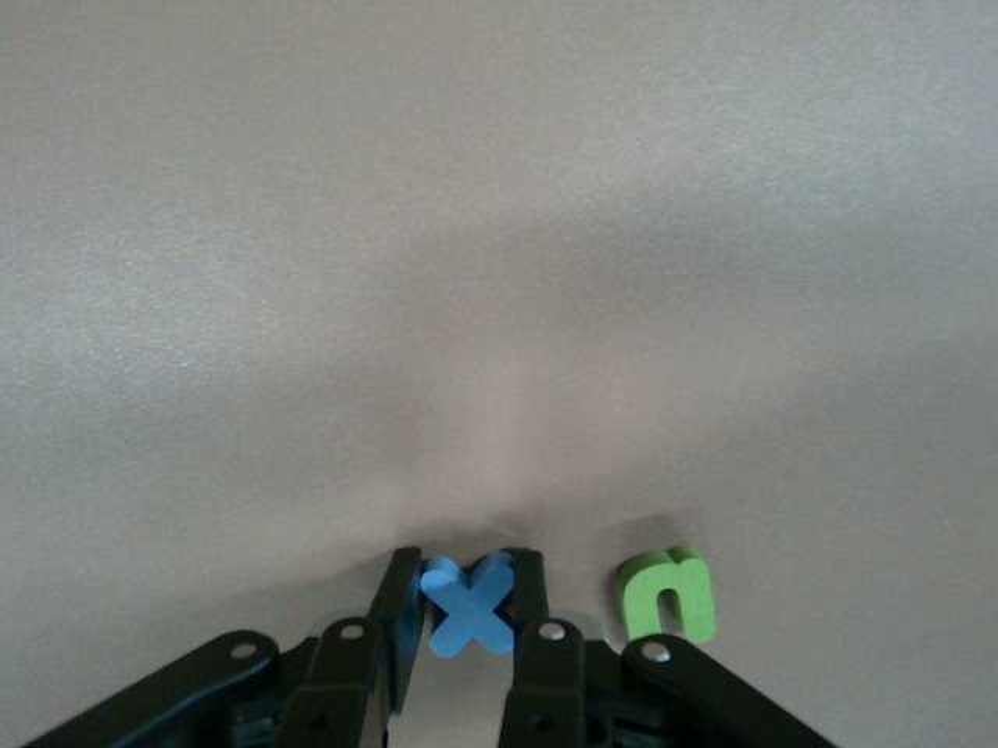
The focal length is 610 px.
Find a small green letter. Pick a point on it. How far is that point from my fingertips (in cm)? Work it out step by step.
Where the fingertips would meet: at (466, 609), depth ≈ 16.4 cm
Small green letter: at (657, 572), depth ≈ 15.3 cm
Forward = object depth - fingertip depth = 15.3 - 16.4 = -1.1 cm
Right of the fingertips ≈ 4.9 cm
Down from the fingertips ≈ -1.3 cm
Straight-line distance = √(forward² + right² + down²) = √((-1.1)² + 4.9² + (-1.3)²) = 5.2 cm
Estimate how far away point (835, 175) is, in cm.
14.8
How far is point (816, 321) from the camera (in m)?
0.154
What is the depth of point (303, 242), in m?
0.144
